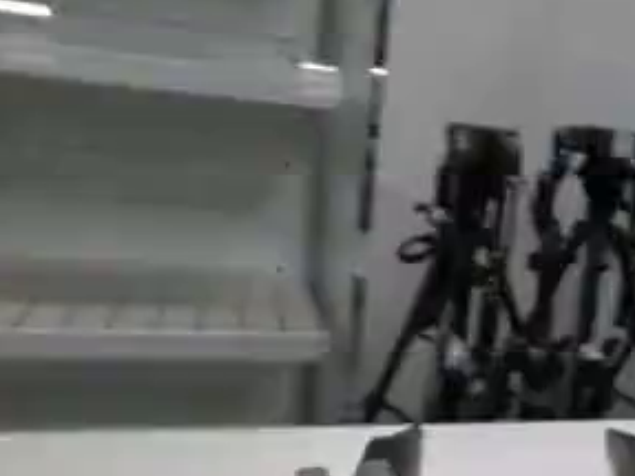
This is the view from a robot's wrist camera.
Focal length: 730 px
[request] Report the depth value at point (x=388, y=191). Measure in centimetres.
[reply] 160.0 centimetres
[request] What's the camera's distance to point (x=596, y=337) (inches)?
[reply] 55.5 inches
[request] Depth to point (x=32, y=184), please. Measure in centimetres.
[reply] 134.1 centimetres
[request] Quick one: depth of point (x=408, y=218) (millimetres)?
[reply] 1612 millimetres
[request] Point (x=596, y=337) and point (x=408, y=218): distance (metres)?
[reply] 0.483 metres
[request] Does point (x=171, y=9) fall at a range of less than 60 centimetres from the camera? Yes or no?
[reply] no
